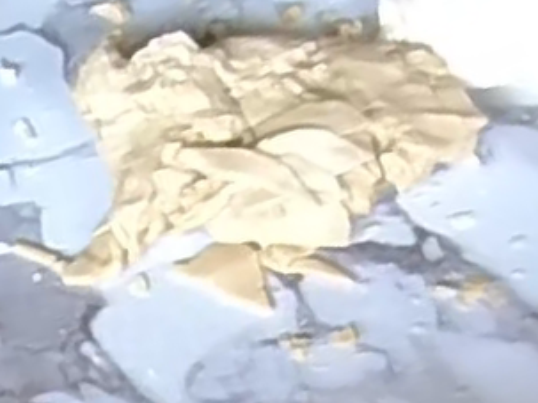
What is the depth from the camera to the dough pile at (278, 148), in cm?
50.4
